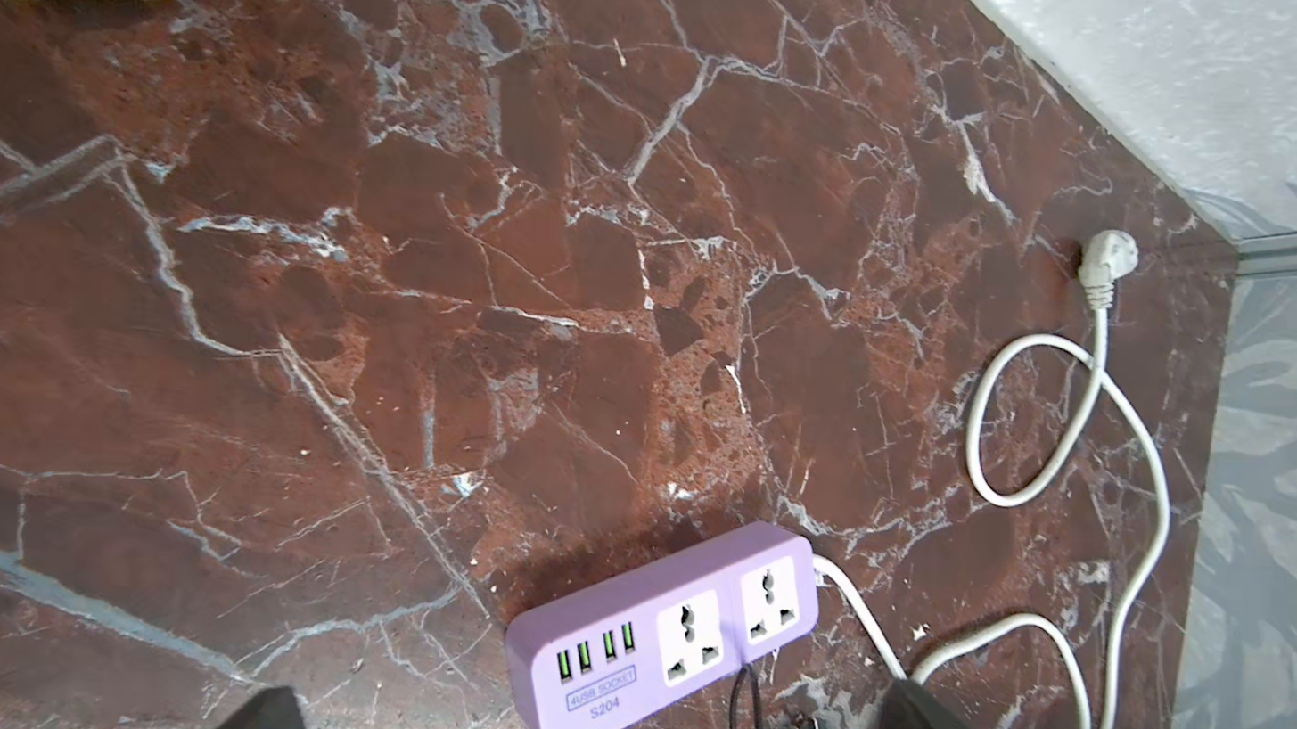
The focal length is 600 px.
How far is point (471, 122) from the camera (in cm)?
25.7
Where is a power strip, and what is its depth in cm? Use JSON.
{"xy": [614, 651], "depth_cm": 26.2}
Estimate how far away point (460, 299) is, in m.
0.258
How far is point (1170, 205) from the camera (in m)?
0.542
